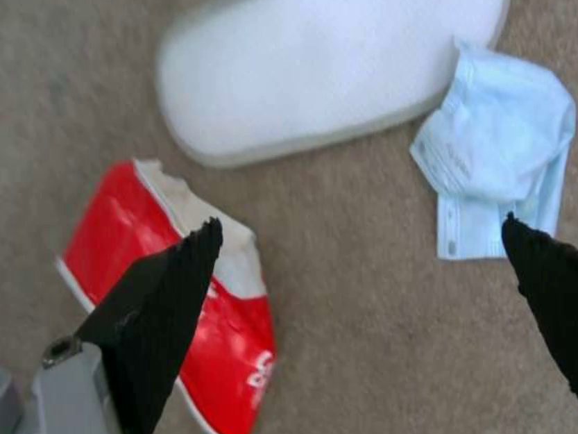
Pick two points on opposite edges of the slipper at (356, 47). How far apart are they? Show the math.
Physical size: about 26.7 cm
Edges: (157, 95), (506, 12)
Apparent size = sqrt((506 - 157)^2 + (95 - 12)^2) = 359 px
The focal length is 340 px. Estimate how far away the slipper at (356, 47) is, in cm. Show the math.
Depth = focal length * physical size / apparent size = 340 * 26.7 / 359 = 25.3 cm
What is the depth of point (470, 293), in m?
0.245
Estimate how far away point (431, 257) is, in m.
0.249
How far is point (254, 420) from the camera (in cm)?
24.4
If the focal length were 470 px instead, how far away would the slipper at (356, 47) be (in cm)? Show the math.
Depth = focal length * physical size / apparent size = 470 * 26.7 / 359 = 35.0 cm
